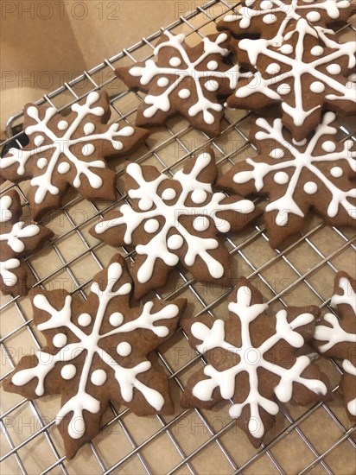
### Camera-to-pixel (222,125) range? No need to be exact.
About 16 inches.

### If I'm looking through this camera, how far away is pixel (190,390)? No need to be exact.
About 13 inches.

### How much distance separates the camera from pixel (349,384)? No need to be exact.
About 13 inches.

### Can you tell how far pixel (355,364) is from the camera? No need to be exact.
About 13 inches.

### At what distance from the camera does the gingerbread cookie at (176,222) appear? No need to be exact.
About 15 inches.

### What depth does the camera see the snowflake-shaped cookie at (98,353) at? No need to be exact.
About 14 inches.

